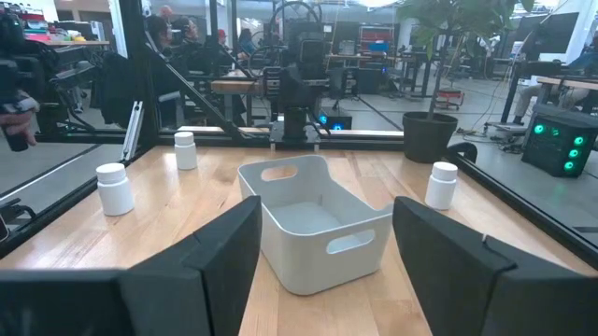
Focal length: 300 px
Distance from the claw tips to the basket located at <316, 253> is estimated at 8 inches.
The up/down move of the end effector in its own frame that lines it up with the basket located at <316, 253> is 5 inches down.
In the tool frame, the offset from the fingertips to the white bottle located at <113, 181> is 11 inches left, 5 inches down and 12 inches forward.
